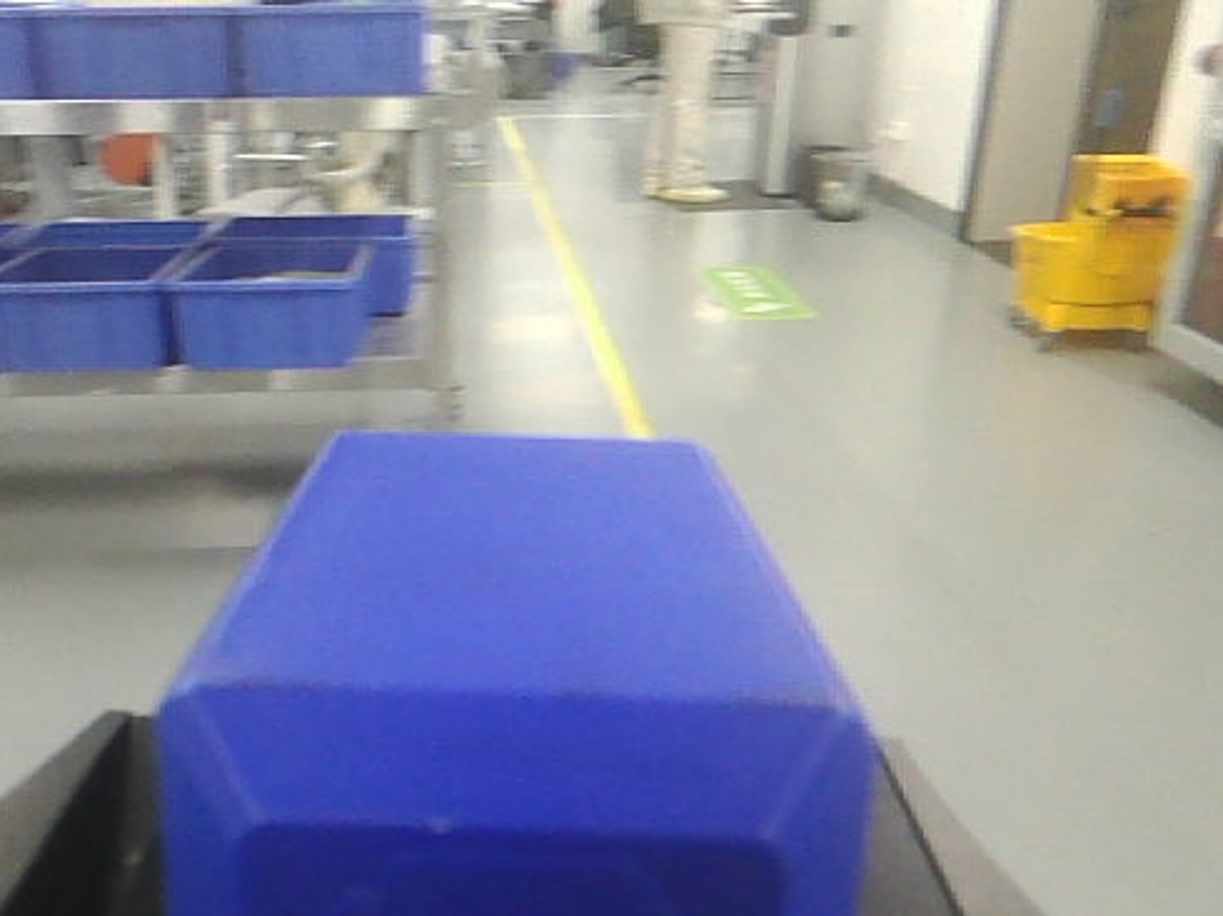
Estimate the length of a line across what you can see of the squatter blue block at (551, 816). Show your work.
True size ≈ 4.5 cm
Edge pixels: (161, 808), (870, 823)
Size in pixels = sqrt((870 - 161)^2 + (823 - 808)^2) = 709 px
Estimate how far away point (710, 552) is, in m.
0.100
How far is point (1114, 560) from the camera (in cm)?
246.2
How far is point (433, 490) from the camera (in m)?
0.114
